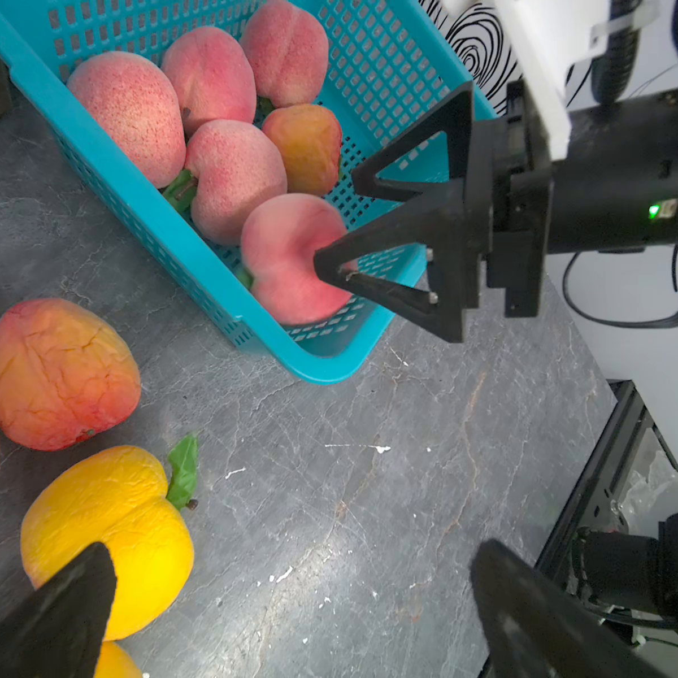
Prompt: If a gradient fades the image to black at its bottom edge, which of the yellow peach at (110, 529) or the creased peach at (59, 374) would be dimmed more?
Response: The yellow peach

Prompt: Which half of the picture (left or right) would you mask so that the yellow peach at (110, 529) stays visible?
Response: Right

Prompt: If the photo were flipped upside down, which of the yellow peach at (110, 529) or the creased peach at (59, 374) would end up nearer the bottom edge?
Response: The creased peach

